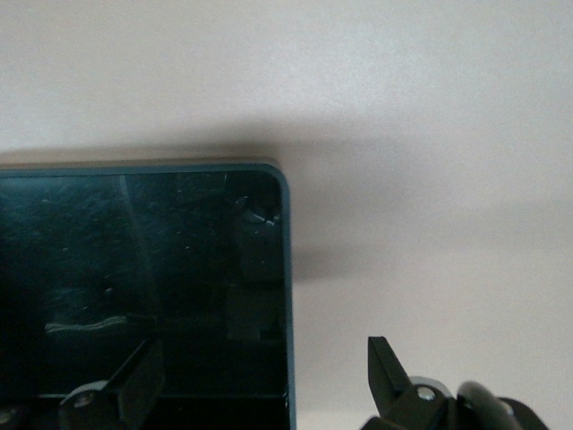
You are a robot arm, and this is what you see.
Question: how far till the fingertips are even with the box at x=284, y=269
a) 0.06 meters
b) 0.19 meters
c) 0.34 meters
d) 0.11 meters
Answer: d

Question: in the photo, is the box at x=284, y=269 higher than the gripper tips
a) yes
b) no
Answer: a

